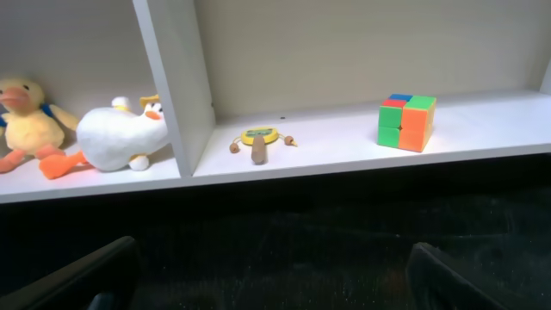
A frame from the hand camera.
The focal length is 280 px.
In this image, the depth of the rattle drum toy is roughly 36.9 centimetres.
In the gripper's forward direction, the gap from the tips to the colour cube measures 22.1 centimetres.
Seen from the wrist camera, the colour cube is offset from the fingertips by 13.9 centimetres right.
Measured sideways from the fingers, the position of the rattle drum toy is 2.7 centimetres left.
